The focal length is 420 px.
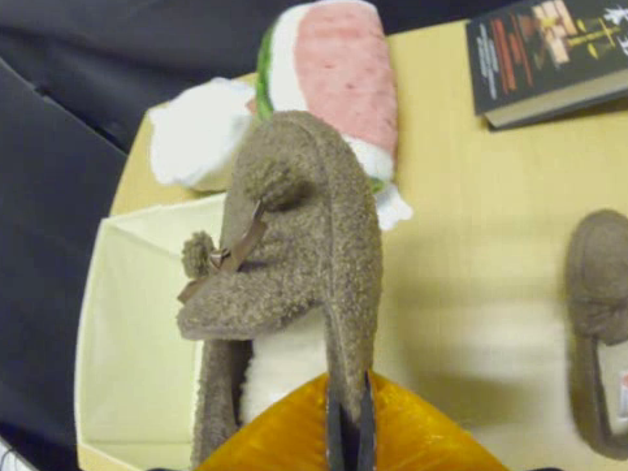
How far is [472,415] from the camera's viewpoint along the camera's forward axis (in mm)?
311

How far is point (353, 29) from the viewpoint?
42.2 centimetres

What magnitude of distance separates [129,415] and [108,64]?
779mm

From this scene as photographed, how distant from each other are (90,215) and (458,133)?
933 mm

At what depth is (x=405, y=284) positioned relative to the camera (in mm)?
396

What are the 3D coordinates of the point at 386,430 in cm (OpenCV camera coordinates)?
(1.8, 6.3, 10.4)

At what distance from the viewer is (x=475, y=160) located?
0.41 m

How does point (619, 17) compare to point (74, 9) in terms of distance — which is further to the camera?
point (74, 9)

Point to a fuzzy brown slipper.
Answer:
(285,262)

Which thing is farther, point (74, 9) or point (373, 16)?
point (74, 9)

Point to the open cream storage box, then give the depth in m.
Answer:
(125, 353), 0.381 m

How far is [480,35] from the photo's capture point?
0.42 metres

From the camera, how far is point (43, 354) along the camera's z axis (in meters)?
0.90

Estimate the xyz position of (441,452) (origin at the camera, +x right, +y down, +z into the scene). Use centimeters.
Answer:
(2.9, 6.4, 8.8)

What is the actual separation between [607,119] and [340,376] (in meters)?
0.42

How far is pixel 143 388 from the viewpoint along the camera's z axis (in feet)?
1.27

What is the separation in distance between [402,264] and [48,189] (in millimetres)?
896

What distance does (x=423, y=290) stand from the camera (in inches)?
15.15

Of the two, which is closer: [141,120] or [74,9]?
[74,9]

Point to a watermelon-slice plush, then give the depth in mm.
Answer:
(340,73), 390 mm
